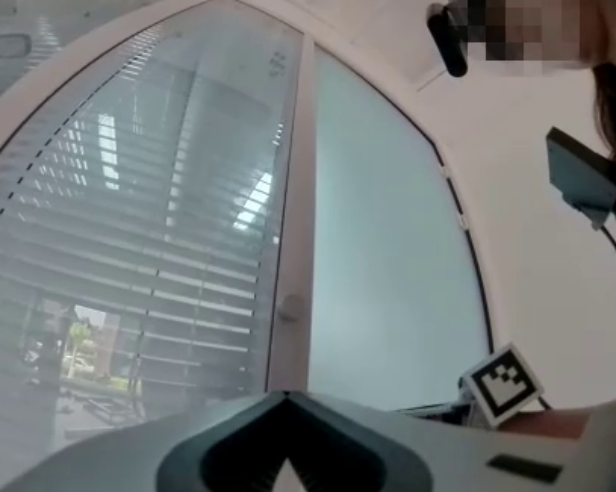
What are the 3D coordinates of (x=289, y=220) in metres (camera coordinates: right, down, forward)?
(-0.025, -0.037, 0.323)

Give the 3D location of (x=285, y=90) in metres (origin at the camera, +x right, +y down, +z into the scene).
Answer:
(-0.049, -0.383, 0.513)

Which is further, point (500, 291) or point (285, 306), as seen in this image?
point (500, 291)

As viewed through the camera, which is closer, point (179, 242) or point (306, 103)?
point (179, 242)

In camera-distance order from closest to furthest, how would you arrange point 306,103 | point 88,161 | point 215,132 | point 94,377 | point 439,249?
point 94,377 → point 88,161 → point 215,132 → point 306,103 → point 439,249

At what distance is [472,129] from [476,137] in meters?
0.090

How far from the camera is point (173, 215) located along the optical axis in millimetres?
249

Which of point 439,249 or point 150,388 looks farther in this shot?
point 439,249

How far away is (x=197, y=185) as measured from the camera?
11.19 inches

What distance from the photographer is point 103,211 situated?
0.202 meters

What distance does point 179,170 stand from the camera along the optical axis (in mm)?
277

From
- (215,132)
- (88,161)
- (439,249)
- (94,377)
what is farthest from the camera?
(439,249)

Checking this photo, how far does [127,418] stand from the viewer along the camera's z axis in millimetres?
139

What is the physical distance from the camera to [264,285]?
27.5 centimetres

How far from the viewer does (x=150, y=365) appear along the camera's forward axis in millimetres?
173

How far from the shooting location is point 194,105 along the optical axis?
339 millimetres

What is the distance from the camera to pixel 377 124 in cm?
92.8

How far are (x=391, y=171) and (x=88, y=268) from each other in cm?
88.1

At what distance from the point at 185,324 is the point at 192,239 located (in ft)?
0.329

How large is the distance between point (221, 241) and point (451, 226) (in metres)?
1.014

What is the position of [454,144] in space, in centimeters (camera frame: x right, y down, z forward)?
(109.2, -77.9, 153.2)

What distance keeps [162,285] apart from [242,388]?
0.471ft

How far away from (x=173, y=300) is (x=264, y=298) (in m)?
0.105
